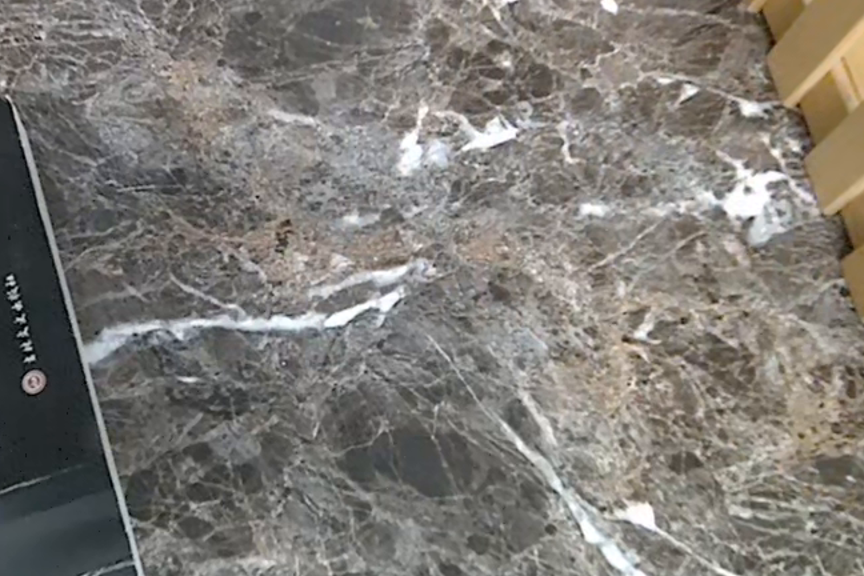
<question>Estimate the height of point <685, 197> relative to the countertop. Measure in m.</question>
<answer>0.000</answer>
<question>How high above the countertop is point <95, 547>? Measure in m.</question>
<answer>0.016</answer>
